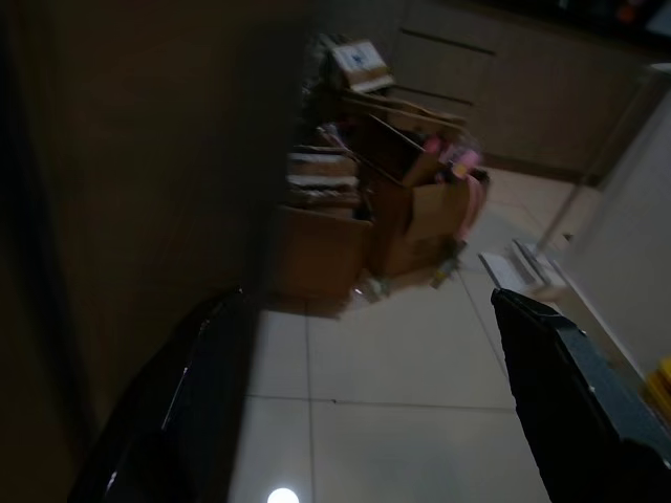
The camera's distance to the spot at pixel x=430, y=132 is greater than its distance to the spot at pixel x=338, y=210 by 185 millimetres.
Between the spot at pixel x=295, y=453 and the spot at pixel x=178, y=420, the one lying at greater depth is the spot at pixel x=295, y=453.
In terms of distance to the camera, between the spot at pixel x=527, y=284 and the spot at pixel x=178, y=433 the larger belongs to the spot at pixel x=527, y=284.
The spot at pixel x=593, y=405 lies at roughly 70 millimetres from the camera.
